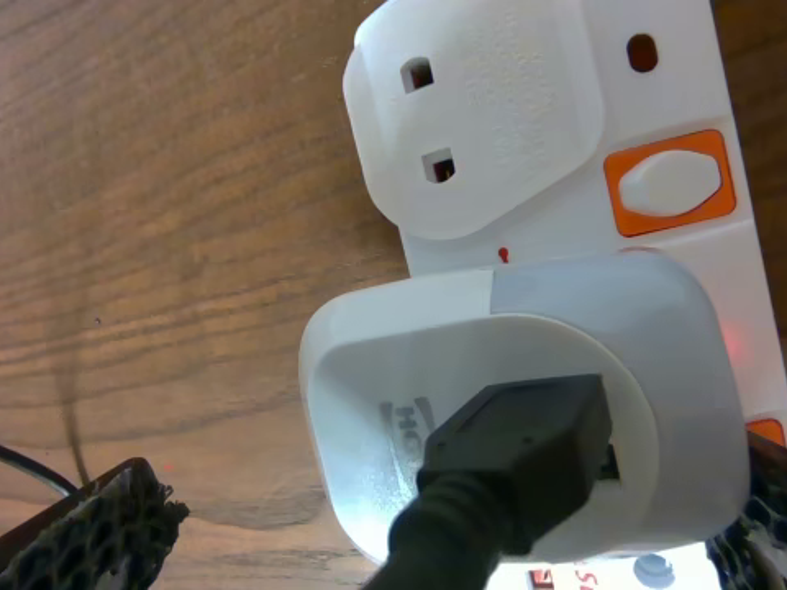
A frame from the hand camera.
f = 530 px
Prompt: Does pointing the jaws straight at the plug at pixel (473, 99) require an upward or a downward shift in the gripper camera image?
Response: Direction: up.

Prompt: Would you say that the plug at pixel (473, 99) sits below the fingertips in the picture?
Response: No.

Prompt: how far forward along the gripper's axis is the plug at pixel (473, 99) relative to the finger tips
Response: 1.3 inches.

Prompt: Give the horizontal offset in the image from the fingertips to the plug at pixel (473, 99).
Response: 0.5 inches right.

